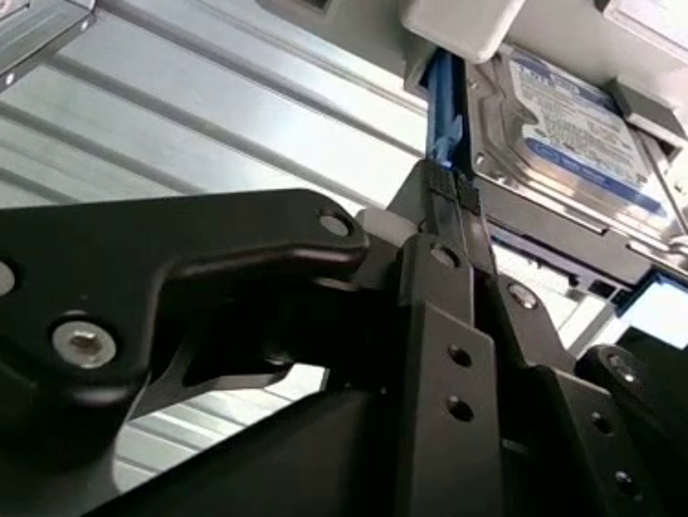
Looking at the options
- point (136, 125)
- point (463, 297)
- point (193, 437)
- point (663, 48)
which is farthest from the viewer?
point (193, 437)

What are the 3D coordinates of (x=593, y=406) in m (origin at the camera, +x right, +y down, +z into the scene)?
(0.034, 0.020, 0.097)

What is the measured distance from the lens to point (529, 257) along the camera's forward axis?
224 millimetres

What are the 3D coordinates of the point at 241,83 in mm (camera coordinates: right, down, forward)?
(-51, -88, 367)

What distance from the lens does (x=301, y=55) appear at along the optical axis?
35.6cm

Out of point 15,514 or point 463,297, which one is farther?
point 463,297

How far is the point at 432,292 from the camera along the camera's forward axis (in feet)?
0.367

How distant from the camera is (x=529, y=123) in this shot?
25.4cm

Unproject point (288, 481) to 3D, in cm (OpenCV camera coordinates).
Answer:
(-0.6, 2.3, 7.5)

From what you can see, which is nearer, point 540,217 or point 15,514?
point 15,514

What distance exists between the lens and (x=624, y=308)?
22.7cm

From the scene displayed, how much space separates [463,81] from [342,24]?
0.094 metres

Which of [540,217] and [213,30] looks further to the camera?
[213,30]

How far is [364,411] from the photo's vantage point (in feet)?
0.293

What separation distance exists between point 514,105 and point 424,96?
6.1 cm

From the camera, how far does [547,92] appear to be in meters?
0.292

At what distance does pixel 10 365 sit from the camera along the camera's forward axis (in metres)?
0.069

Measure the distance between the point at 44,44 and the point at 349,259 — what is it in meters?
0.245

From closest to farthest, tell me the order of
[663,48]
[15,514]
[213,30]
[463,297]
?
[15,514] < [463,297] < [663,48] < [213,30]

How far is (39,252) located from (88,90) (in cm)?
32.2

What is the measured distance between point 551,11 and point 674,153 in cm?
8.4

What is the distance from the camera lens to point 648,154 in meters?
0.290

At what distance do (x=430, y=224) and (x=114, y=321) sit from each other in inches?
3.04
